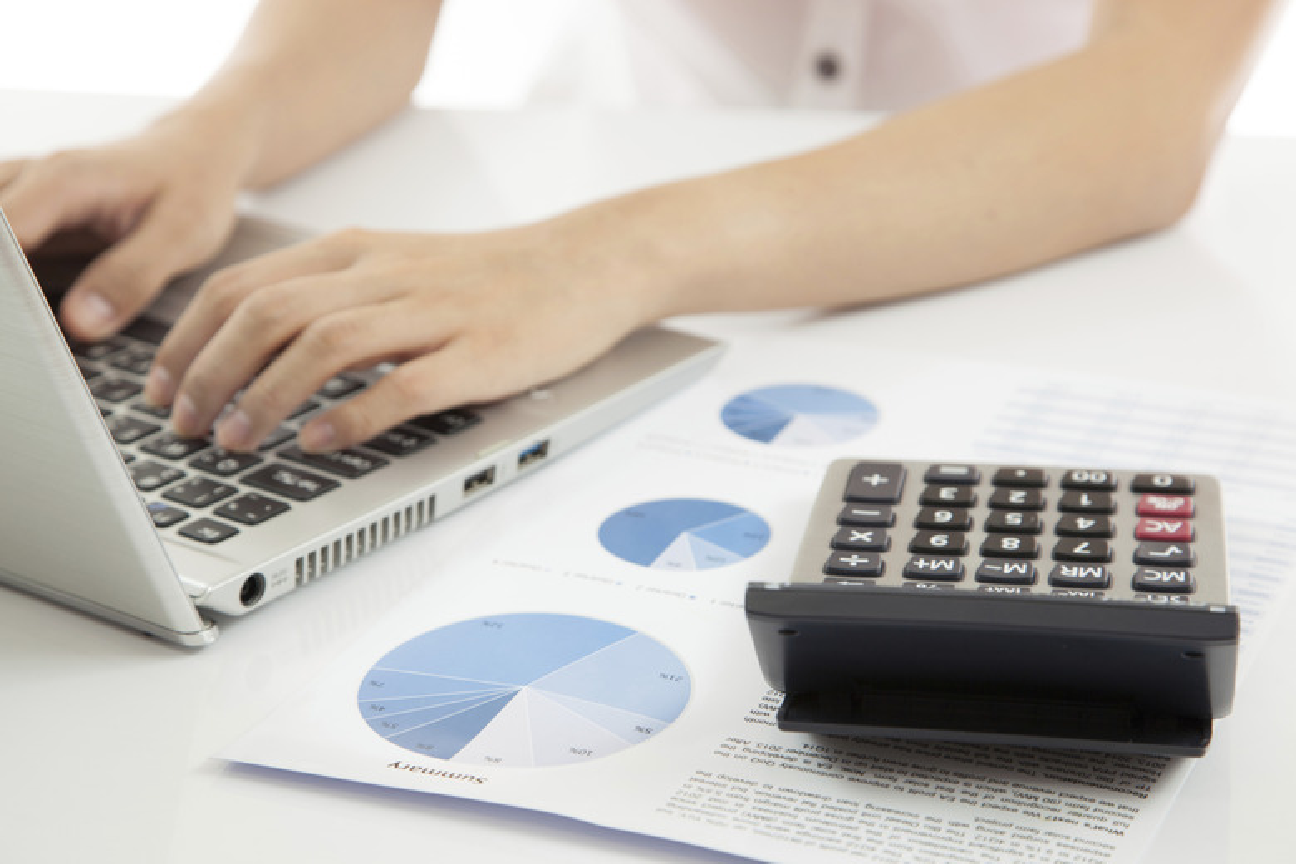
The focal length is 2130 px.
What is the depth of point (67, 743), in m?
0.48
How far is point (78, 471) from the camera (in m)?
0.47
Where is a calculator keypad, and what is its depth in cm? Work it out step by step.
Location: (1017, 530)
Edge pixels: (814, 520), (1220, 540)
Size in pixels = sqrt((1220 - 814)^2 + (540 - 520)^2) = 406 px
True size ≈ 9.6 cm
Distance from the camera = focal length * true size / size in pixels = 2130 * 9.6 / 406 = 50.4 cm
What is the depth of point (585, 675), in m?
0.49
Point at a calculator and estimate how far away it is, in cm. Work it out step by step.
Location: (1006, 608)
Edge pixels: (746, 605), (1235, 612)
Size in pixels = sqrt((1235 - 746)^2 + (612 - 605)^2) = 489 px
True size ≈ 10.4 cm
Distance from the camera = focal length * true size / size in pixels = 2130 * 10.4 / 489 = 45.3 cm
